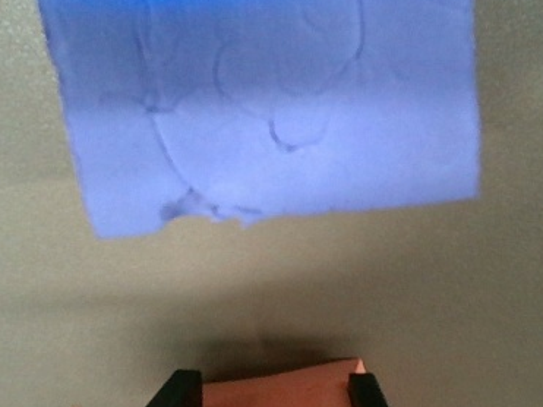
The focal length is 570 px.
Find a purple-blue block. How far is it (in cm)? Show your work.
Position in the image: (256, 10)
Endpoints: (48, 43), (471, 27)
Apparent size = √((471 - 48)² + (43 - 27)²) = 423 px
Real size ≈ 5.9 cm
Distance from the camera = focal length · real size / apparent size = 570 · 5.9 / 423 = 8.0 cm
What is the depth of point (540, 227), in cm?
15.3
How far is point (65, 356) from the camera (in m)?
0.17
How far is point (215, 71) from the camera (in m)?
0.08
